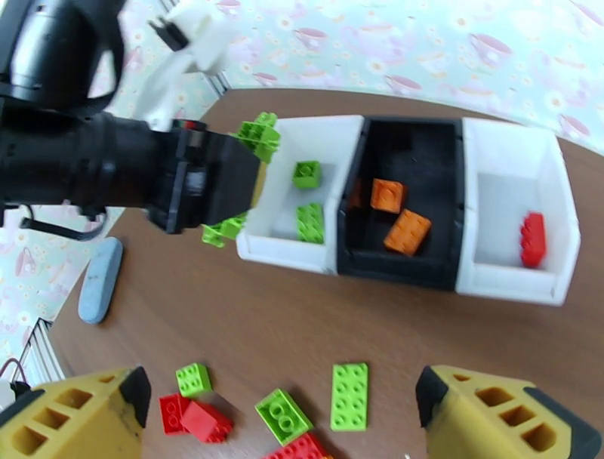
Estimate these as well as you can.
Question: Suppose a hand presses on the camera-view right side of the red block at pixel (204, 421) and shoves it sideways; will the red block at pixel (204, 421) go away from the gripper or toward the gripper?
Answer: away from the gripper

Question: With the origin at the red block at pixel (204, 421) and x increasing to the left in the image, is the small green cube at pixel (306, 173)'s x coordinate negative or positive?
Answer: negative

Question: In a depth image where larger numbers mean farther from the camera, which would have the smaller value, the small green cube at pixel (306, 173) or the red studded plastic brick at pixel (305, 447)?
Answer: the red studded plastic brick

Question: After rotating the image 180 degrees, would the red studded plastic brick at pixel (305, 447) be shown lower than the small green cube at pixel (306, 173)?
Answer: no

